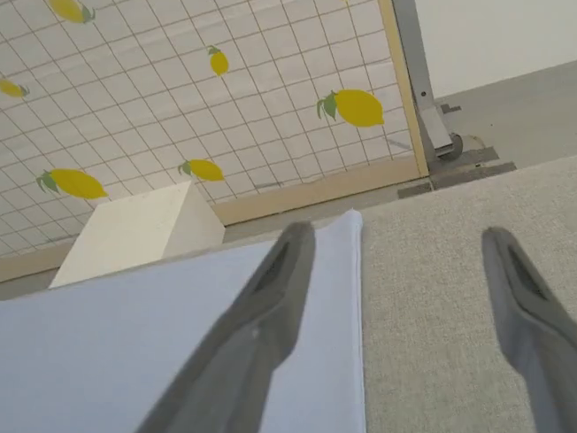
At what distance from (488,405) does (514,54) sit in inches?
35.49

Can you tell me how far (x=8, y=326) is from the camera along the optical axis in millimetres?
429

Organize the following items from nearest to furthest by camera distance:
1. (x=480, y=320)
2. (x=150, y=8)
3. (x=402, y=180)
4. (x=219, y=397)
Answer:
(x=219, y=397)
(x=480, y=320)
(x=150, y=8)
(x=402, y=180)

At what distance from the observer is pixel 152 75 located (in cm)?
80.4

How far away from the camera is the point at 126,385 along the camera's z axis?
0.317 meters

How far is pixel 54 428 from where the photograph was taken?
1.034 ft

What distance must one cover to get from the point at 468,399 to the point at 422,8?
82.9cm

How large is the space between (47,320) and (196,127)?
52.2 centimetres

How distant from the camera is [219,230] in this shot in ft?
3.333

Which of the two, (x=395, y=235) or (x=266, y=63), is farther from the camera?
(x=266, y=63)

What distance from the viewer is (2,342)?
0.414 m

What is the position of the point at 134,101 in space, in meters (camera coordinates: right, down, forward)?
(-0.268, -0.208, 0.842)

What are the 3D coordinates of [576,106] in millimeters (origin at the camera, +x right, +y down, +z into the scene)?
(648, -248, 868)

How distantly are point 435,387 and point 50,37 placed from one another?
808 millimetres

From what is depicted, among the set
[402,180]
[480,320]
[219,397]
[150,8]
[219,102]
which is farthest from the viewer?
[402,180]

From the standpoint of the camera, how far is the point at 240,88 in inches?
31.63

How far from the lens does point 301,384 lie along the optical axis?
26.2 cm

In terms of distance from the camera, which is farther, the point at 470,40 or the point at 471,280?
the point at 470,40

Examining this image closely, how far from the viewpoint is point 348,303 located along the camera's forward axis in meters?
0.294

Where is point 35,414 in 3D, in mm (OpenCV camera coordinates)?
(-165, 132, 331)

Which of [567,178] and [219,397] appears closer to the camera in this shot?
[219,397]

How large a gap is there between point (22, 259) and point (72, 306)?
0.849m

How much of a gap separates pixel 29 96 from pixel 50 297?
55.1 centimetres
